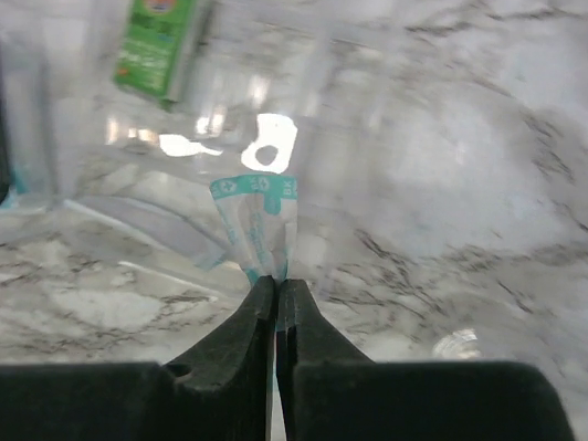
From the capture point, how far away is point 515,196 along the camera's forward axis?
0.223 metres

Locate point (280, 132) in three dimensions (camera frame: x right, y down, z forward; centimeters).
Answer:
(-0.7, -4.8, 24.0)

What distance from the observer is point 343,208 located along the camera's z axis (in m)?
0.240

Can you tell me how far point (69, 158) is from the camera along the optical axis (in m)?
0.264

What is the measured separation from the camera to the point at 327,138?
23.6 cm

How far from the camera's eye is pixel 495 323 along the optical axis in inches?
9.22

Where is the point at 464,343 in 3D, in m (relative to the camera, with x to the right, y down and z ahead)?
(0.095, 0.068, 0.239)

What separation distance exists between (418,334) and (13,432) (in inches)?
9.26

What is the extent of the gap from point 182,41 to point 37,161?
0.124 meters

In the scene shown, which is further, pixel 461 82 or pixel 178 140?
pixel 178 140

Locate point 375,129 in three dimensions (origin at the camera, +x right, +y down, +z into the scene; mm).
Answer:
(43, -48, 231)

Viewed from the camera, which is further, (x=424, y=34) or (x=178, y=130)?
(x=178, y=130)

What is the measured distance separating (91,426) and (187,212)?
0.757ft

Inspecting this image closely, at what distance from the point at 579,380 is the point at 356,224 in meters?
0.149

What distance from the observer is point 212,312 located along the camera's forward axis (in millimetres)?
263

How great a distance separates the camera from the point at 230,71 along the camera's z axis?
0.787ft

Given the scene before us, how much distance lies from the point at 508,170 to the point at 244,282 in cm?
15.7

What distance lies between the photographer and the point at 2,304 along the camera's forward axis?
28.9 cm

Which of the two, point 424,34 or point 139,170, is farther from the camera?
point 139,170

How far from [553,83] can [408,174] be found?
8.2 centimetres

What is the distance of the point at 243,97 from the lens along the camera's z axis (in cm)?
24.1
